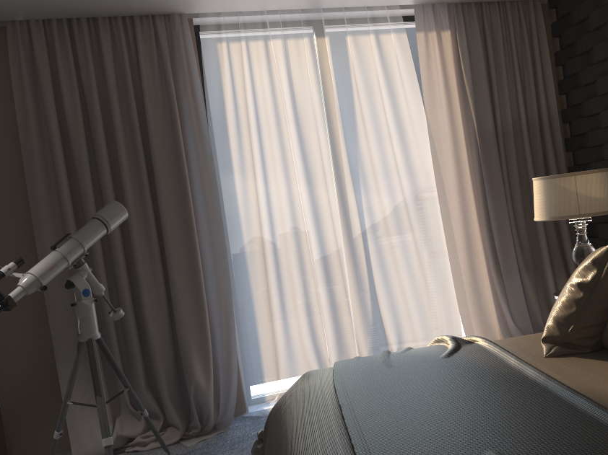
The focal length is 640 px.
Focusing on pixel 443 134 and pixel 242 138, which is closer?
pixel 242 138

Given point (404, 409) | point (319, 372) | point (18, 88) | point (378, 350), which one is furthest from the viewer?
point (378, 350)

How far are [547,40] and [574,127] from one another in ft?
2.62

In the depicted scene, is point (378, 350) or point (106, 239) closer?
point (106, 239)

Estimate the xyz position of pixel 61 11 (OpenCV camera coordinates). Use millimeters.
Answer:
(-1339, -1201, 3690)

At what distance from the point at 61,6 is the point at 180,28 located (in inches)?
26.0

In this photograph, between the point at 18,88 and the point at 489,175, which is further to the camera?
the point at 489,175

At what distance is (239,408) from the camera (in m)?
4.07

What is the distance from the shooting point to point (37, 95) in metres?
3.80

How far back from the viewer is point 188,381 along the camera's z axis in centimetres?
371

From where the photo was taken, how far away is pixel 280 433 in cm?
203

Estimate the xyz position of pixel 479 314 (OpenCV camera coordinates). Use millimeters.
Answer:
(1206, 600, 4269)

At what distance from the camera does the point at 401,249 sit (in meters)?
4.24

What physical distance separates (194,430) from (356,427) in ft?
7.48

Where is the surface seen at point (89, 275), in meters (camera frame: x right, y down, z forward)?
(-1.05, 0.23, 3.22)

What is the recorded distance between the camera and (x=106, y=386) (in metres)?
3.74

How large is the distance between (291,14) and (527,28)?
1.71m

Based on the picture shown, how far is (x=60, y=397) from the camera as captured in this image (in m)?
3.87

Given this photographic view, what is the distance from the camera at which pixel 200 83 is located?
3.94 m

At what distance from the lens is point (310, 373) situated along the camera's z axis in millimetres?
2565

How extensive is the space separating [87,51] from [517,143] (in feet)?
9.34

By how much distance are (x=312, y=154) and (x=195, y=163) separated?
726mm

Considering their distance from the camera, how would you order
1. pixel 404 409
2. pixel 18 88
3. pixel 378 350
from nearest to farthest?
pixel 404 409 < pixel 18 88 < pixel 378 350
